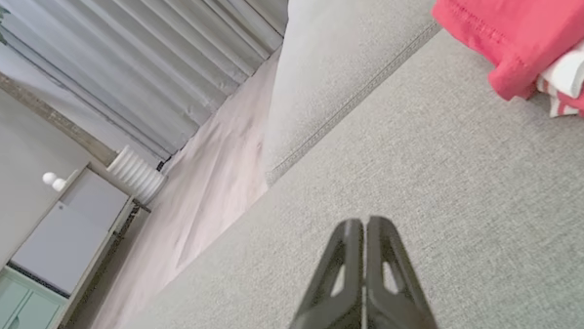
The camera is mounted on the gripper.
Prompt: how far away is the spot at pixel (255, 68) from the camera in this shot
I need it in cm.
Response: 388 cm

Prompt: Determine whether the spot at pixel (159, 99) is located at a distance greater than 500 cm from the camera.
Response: No

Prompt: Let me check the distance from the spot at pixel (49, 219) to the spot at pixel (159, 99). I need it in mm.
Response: 1635 mm

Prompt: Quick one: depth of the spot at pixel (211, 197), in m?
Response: 2.30 m

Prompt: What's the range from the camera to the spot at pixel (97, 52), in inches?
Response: 155 in

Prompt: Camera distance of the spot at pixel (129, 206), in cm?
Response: 318 cm

